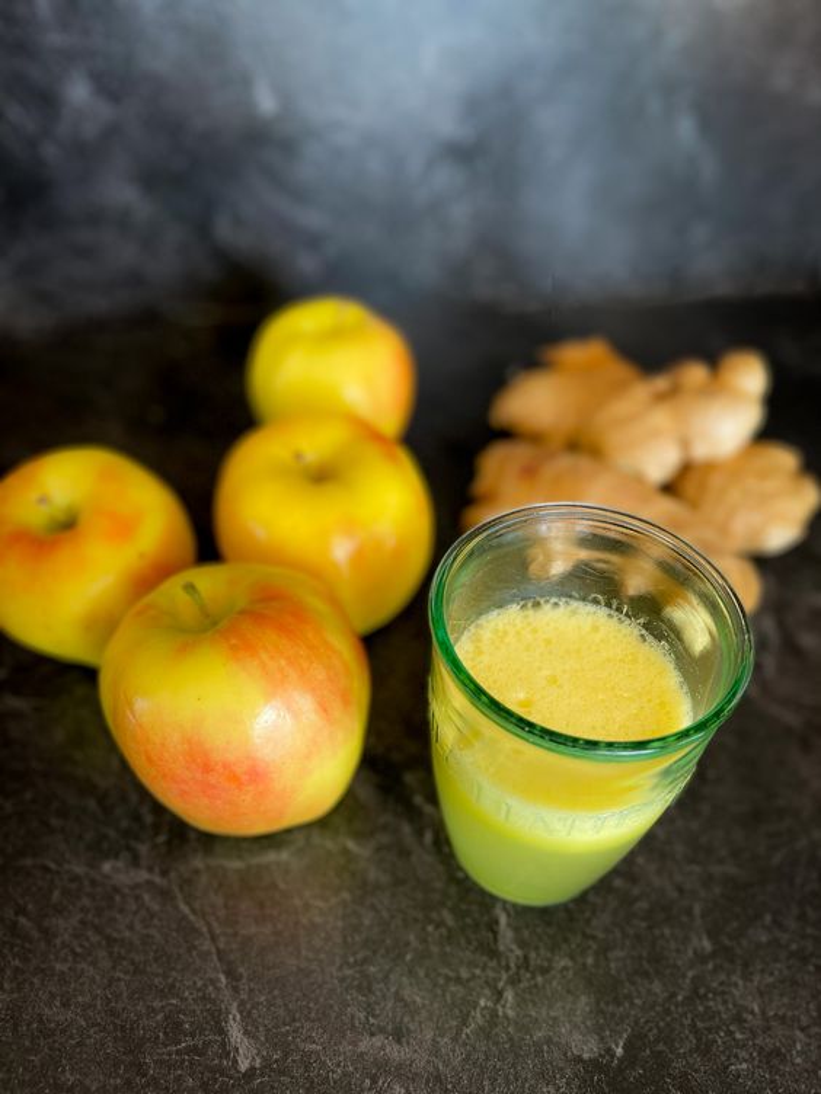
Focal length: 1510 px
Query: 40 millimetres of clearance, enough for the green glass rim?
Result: no
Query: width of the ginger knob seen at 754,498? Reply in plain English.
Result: 40 millimetres or so.
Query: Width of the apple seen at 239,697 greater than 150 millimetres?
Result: no
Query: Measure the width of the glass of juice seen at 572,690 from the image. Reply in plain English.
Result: It's about 77 millimetres across.
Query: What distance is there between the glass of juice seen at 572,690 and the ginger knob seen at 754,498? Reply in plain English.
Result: 169 millimetres
